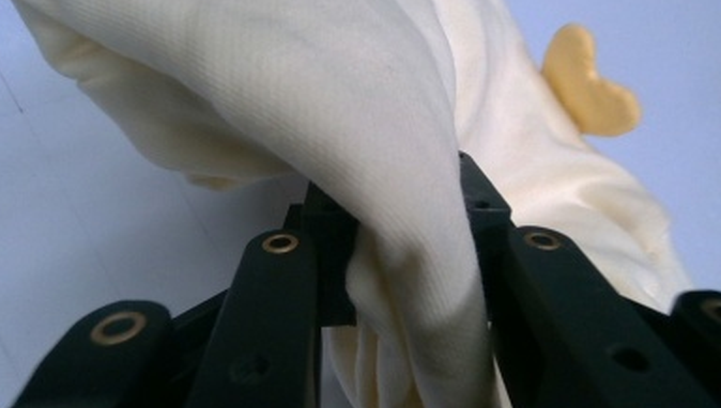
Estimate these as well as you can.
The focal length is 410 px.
Find the cloth and give the pixel. Write skip for anything that's not in the picture. (346, 102)
